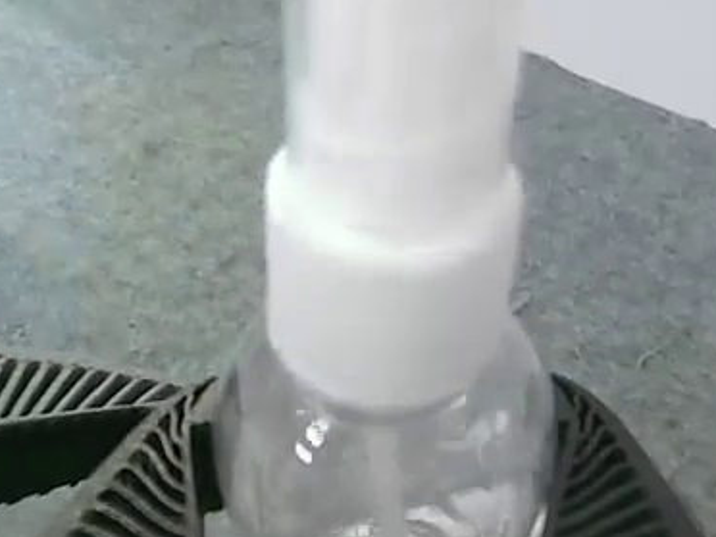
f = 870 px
* **the spot at (672, 447) camera range:** 12.7 inches
* **the spot at (110, 151) camera range:** 17.5 inches
* **the spot at (713, 166) camera range:** 16.8 inches
* **the spot at (168, 87) camera range:** 18.8 inches
* **the spot at (220, 91) camera range:** 18.6 inches
